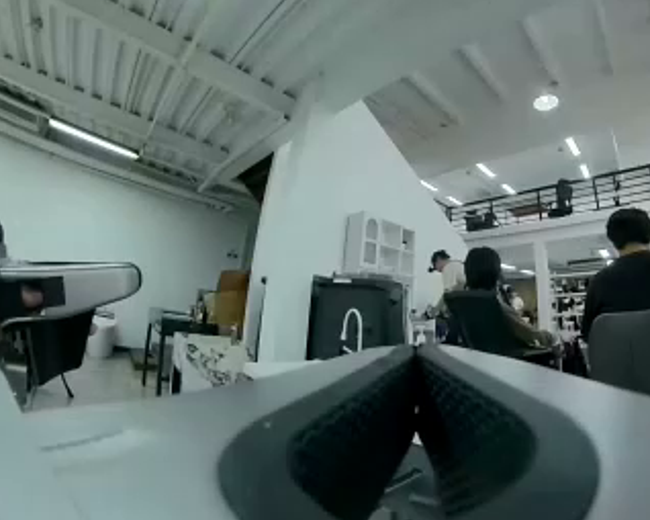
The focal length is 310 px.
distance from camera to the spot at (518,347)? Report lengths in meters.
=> about 1.344 m
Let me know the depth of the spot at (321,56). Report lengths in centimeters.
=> about 195.9 cm
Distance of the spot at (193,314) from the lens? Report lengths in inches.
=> about 130.4 in
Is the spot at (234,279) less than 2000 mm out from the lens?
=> no
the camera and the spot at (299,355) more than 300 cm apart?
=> no
